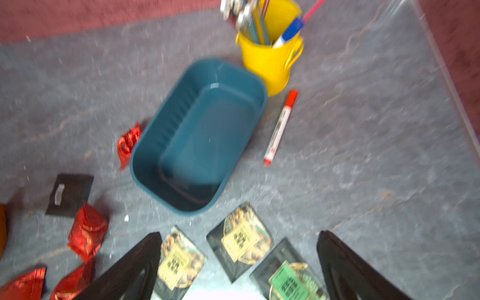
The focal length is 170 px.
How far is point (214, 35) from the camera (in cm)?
40.8
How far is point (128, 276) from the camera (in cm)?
6.9
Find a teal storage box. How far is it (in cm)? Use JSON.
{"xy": [190, 146], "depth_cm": 33.6}
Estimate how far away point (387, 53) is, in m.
0.335
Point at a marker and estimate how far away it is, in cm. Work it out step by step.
Pixel: (274, 143)
Edges: (266, 165), (294, 89)
Span in pixels = √((294 − 266)² + (165 − 89)²) = 81 px
Physical span ≈ 14.8 cm
Depth = focal length × physical span / span in pixels = 170 × 14.8 / 81 = 31.1 cm
